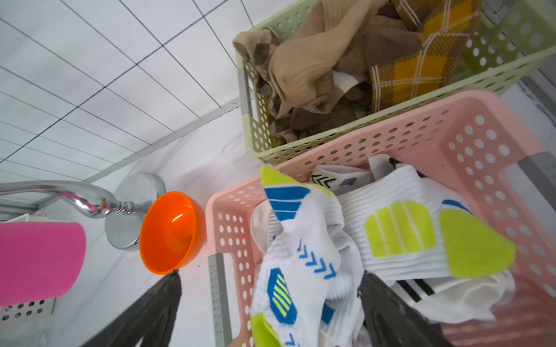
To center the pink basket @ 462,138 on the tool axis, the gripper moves 7.6 inches right and 1.2 inches up.
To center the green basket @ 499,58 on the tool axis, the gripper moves 9.5 inches right and 3.8 inches up.
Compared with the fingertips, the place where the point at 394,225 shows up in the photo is higher.
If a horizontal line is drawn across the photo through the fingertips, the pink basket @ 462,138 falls above it.
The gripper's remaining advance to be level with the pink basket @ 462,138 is 5.0 inches.
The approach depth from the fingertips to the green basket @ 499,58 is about 6.8 inches.
